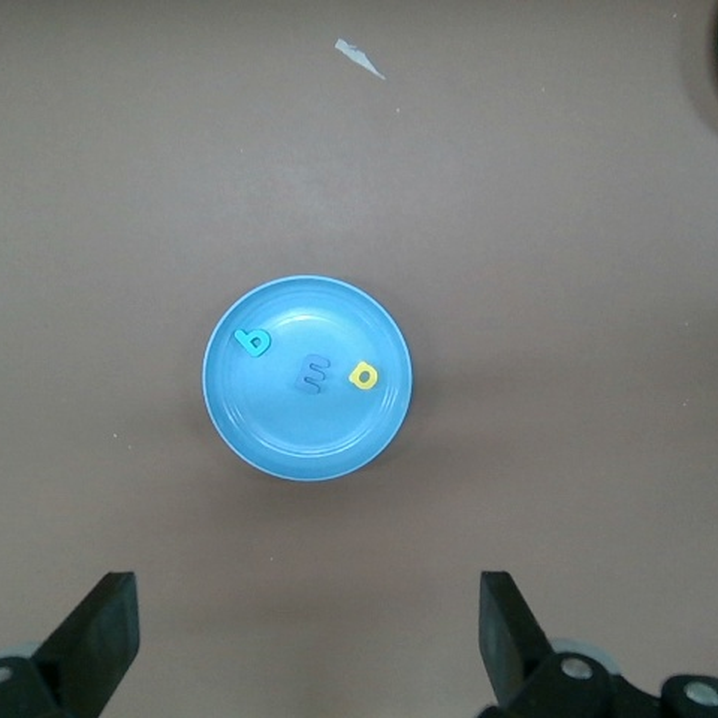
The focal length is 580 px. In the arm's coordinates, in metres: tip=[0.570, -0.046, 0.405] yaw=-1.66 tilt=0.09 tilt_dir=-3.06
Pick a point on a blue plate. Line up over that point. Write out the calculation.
Blue plate: pixel (307, 367)
Going straight down, the gripper lands at: (330, 354)
Error right in the image ~ -0.022 m
Error up in the image ~ -0.012 m
Image right, in the arm's axes = (cos(yaw), sin(yaw)) = (cos(-1.66), sin(-1.66)) = (-0.089, -0.996)
Image up, in the arm's axes = (-sin(yaw), cos(yaw)) = (0.996, -0.089)
Move = error right * image right + error up * image up = -0.022 * (-0.089, -0.996) + (-0.012) * (0.996, -0.089) = (-0.010, 0.023) m
Goal = tip + move = (0.570, -0.046) + (-0.010, 0.023) = (0.560, -0.023) m
Length of the move = sqrt((-0.010)**2 + 0.023**2) = 0.025 m
Lined up to begin with (within 0.02 m)? 0.025 >= 0.02, so no
